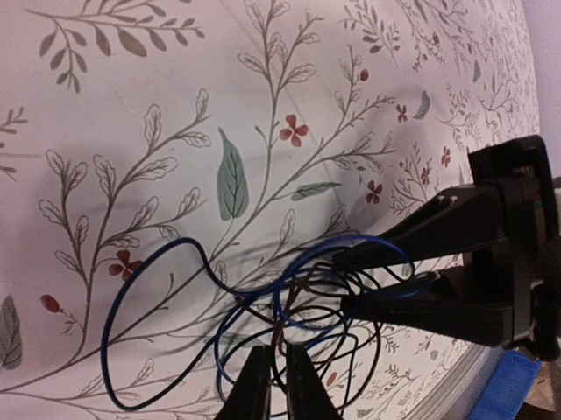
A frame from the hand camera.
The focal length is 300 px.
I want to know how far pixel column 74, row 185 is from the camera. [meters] 0.083 m
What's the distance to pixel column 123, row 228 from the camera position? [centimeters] 9.4 cm
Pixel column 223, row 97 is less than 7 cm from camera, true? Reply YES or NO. NO
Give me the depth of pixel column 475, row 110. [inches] 9.2 in
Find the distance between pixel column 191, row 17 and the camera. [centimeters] 9.5 cm
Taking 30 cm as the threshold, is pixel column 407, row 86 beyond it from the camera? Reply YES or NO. NO
